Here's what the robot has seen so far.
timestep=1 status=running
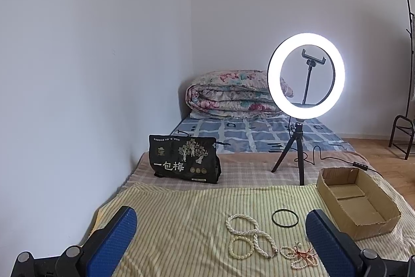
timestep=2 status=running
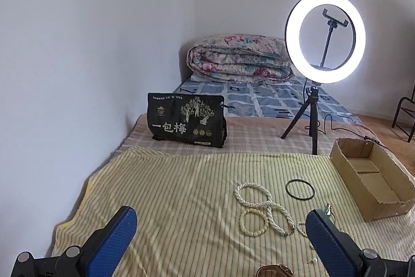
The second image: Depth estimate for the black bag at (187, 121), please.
approx. 22 in
